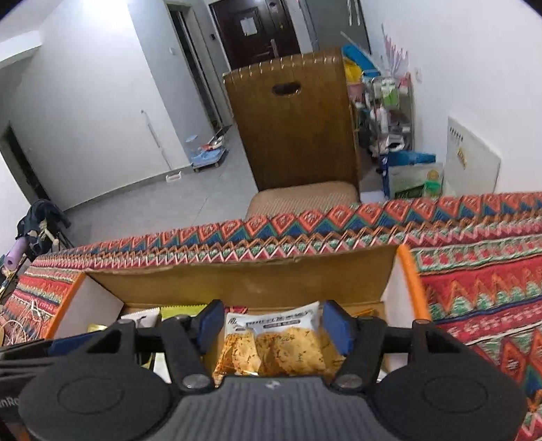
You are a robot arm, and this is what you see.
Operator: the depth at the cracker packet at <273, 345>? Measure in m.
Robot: The depth is 0.153 m.
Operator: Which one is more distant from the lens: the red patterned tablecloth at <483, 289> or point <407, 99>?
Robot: Probably point <407, 99>.
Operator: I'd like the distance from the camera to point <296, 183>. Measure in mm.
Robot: 903 mm or so.
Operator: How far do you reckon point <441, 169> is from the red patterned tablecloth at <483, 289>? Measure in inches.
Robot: The distance is about 46.5 in.
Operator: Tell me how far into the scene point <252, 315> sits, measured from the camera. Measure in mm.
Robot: It's about 207 mm away.
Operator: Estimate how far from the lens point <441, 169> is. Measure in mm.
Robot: Its depth is about 1085 mm.
